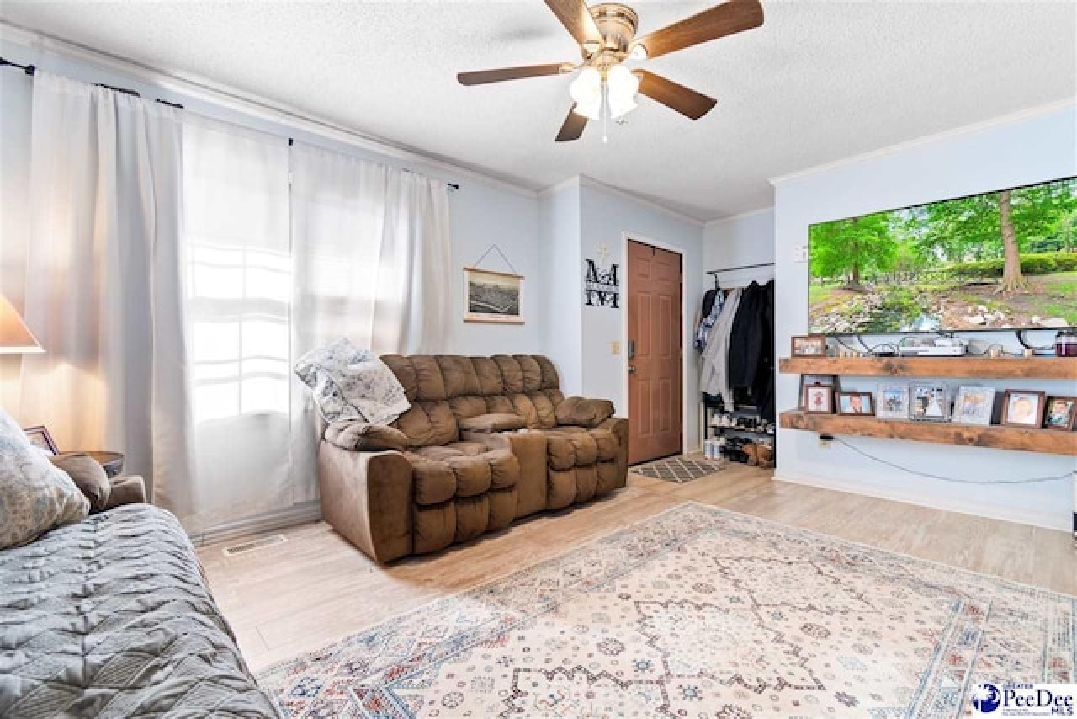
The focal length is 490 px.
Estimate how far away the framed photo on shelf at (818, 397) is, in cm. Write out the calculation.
Edge pixels: (798, 388), (838, 388)
Actual size ≈ 29.8 cm
Apparent size = 838 - 798 = 40 px
Depth = focal length × actual size / apparent size = 490 × 29.8 / 40 = 365.1 cm
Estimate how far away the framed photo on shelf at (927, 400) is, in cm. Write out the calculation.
Edge pixels: (909, 402), (950, 402)
Actual size ≈ 26.3 cm
Apparent size = 950 - 909 = 41 px
Depth = focal length × actual size / apparent size = 490 × 26.3 / 41 = 314.3 cm
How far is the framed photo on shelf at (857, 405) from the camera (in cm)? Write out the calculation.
Edge pixels: (836, 403), (873, 403)
Actual size ≈ 25.8 cm
Apparent size = 873 - 836 = 37 px
Depth = focal length × actual size / apparent size = 490 × 25.8 / 37 = 341.7 cm
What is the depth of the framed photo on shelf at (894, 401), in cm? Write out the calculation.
Edge pixels: (889, 383), (889, 418)
Actual size ≈ 24.1 cm
Apparent size = 418 - 383 = 35 px
Depth = focal length × actual size / apparent size = 490 × 24.1 / 35 = 337.4 cm
